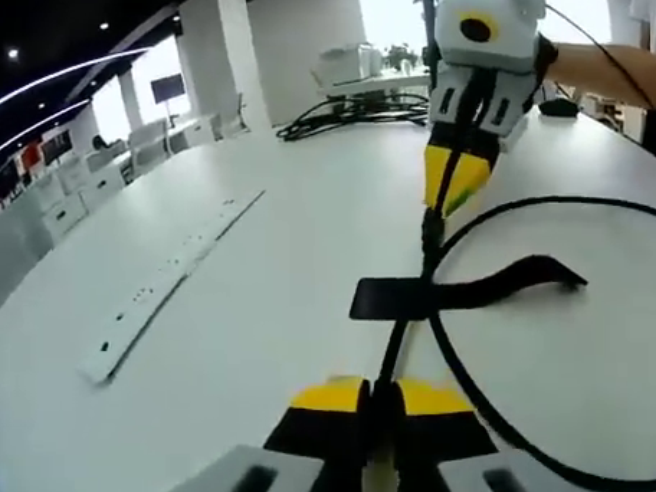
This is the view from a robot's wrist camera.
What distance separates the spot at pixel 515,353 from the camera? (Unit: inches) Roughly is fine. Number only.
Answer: 5
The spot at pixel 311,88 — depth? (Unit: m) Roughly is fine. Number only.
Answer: 4.36
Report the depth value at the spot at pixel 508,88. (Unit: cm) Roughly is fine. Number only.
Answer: 17
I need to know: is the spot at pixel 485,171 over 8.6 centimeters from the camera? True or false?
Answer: True
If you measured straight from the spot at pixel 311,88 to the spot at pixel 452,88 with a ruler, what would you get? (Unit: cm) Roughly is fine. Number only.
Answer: 480
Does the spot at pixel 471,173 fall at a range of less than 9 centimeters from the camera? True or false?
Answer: False
